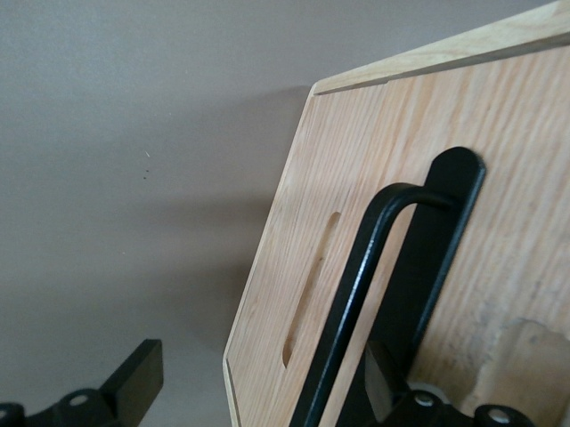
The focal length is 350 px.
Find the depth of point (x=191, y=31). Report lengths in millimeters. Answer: 324 mm or so.
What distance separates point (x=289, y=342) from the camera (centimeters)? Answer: Around 26 cm.
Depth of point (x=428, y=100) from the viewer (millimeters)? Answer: Close to 178 mm.
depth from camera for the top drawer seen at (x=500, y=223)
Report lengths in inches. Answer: Estimated at 5 in.
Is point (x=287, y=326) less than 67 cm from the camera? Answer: yes
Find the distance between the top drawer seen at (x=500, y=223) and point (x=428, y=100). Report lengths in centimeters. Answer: That's roughly 8 cm.
